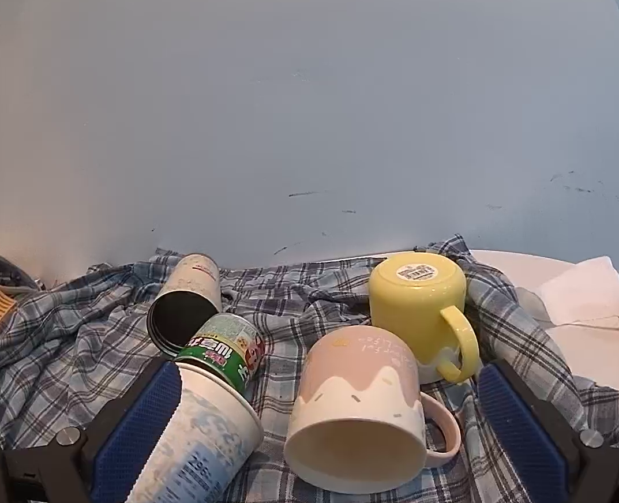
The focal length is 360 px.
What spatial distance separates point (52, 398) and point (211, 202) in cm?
37.6

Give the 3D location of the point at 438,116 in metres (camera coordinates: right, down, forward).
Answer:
(0.195, -0.208, 0.490)

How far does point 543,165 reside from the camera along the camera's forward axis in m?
0.51

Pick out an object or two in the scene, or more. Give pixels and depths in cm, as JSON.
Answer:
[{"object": "yellow mug", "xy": [418, 315], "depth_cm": 25.8}, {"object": "plaid cloth", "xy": [57, 364], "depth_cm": 37.3}, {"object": "paper cup", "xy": [190, 468], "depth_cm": 16.2}, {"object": "pink-and-white mug", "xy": [357, 421], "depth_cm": 16.4}, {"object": "green-labelled can", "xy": [225, 349], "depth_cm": 28.2}, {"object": "white tumbler", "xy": [187, 303], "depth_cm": 37.9}]

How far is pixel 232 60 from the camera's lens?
0.47 meters

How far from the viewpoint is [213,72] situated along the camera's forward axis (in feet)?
1.55

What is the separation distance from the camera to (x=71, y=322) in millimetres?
437

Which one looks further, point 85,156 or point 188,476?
point 85,156

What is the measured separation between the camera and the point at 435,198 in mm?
536

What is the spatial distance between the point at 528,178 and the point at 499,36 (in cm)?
24.9

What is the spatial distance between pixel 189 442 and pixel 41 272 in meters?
0.67

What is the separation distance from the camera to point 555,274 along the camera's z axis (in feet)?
1.34

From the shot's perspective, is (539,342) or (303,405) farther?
(539,342)

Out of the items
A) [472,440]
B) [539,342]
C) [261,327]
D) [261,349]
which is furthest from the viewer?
[261,327]

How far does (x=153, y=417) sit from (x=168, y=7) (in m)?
0.58

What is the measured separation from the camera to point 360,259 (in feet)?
1.80

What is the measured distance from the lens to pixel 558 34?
41.6 centimetres

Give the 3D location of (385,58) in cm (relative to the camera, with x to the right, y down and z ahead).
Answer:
(10.9, -28.6, 46.1)
